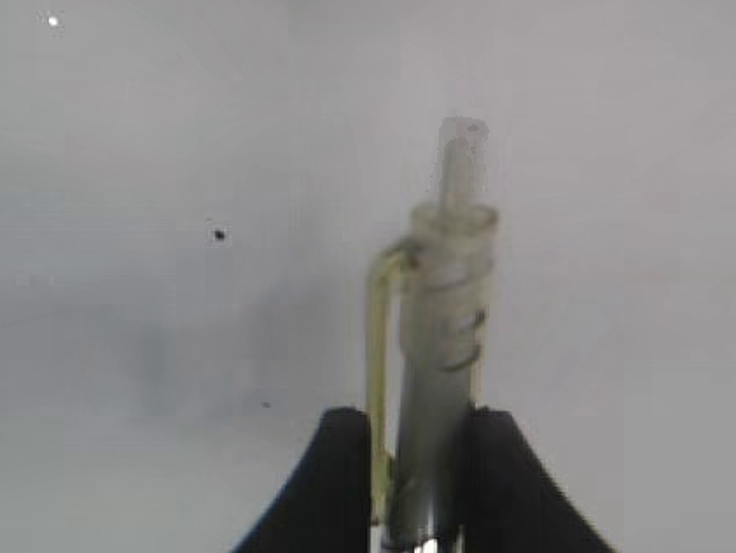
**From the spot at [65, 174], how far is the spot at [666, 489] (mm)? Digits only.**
141

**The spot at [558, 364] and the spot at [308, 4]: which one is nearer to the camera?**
spot at [308, 4]

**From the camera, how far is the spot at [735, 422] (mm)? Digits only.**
188

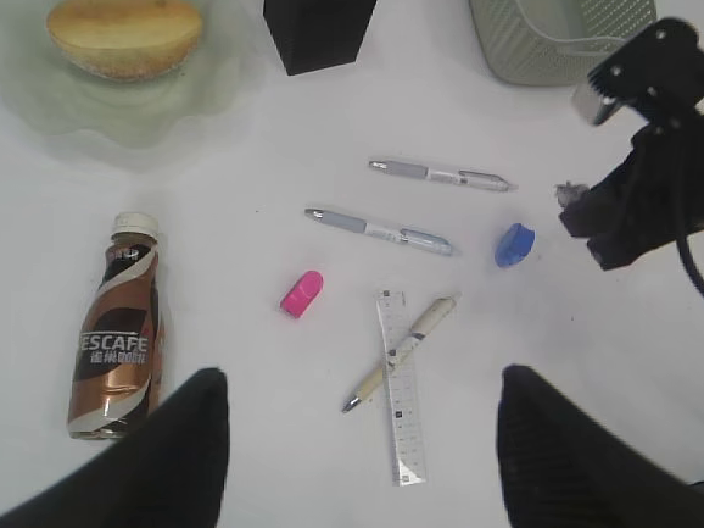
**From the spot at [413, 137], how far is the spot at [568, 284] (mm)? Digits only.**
203

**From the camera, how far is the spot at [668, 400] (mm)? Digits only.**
558

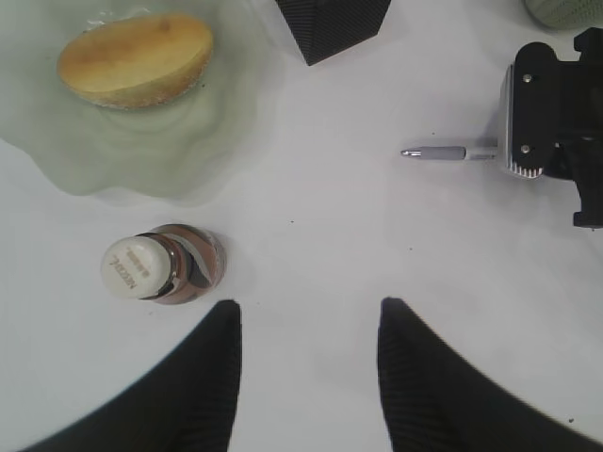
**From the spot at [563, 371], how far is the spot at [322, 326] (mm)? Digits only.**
211

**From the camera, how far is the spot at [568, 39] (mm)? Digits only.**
428

